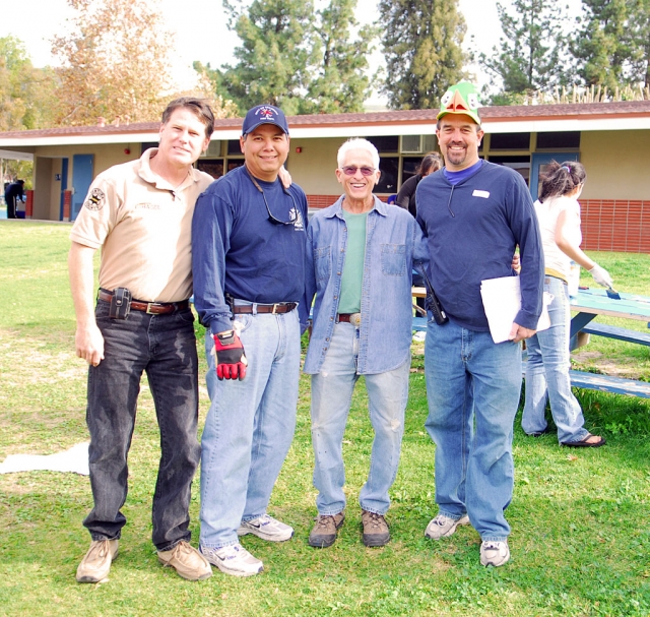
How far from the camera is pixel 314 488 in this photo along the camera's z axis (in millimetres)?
4379

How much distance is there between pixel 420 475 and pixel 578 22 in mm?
45834

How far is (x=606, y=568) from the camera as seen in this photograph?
3.41m

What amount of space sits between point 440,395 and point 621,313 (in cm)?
202

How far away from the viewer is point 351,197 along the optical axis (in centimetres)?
364

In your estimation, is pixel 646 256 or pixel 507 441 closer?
pixel 507 441

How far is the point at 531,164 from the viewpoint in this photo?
18.0 m

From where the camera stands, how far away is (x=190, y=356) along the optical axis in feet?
11.2

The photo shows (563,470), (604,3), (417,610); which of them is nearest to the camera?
(417,610)

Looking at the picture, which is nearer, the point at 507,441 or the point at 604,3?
the point at 507,441

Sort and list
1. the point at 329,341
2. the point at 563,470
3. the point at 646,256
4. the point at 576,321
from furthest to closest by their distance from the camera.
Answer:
1. the point at 646,256
2. the point at 576,321
3. the point at 563,470
4. the point at 329,341

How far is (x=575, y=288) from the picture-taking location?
5.46 m

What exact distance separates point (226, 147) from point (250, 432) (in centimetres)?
1994

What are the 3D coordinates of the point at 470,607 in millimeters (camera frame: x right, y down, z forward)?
(611, 1251, 3098)

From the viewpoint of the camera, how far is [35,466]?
14.9 ft

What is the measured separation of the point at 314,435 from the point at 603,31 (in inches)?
1818

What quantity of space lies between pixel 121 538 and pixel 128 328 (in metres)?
1.16

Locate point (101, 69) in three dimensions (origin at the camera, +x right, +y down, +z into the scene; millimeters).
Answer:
(-10469, -11158, 34562)

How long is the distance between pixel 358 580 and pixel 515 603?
688 mm

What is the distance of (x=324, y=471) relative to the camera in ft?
12.1

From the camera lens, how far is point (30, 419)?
5434mm

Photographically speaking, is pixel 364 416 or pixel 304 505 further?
pixel 364 416

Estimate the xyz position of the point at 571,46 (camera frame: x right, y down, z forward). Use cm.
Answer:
(1472, -1566, 4419)
